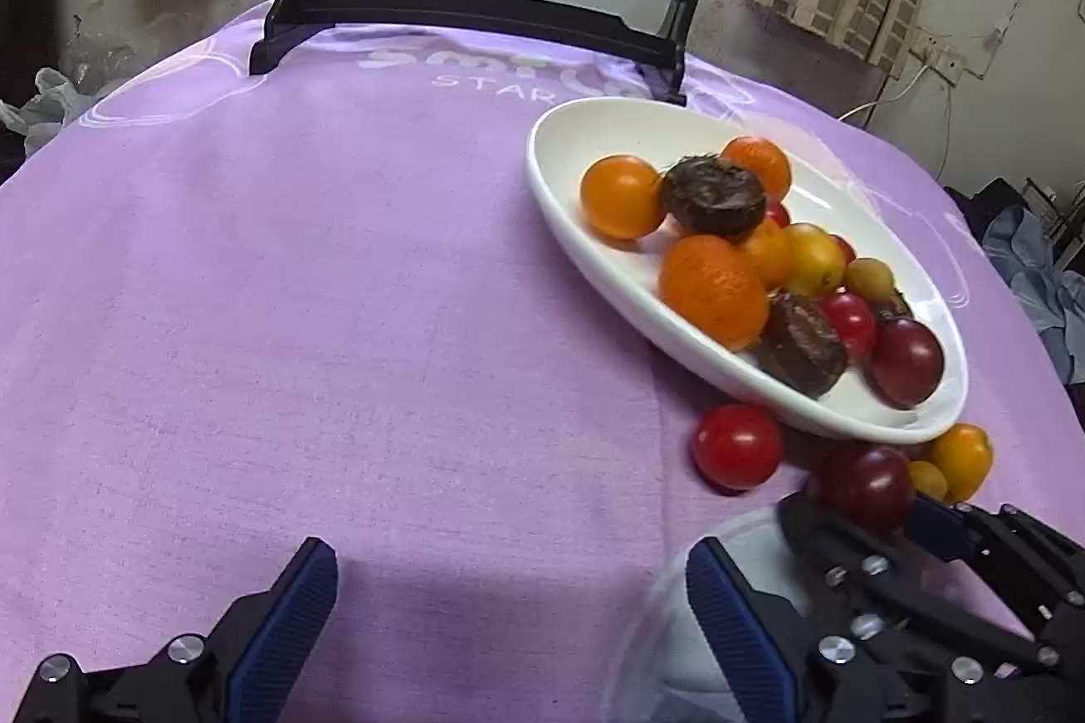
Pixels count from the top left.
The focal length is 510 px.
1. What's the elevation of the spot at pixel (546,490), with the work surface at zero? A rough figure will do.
Its height is 0 inches.
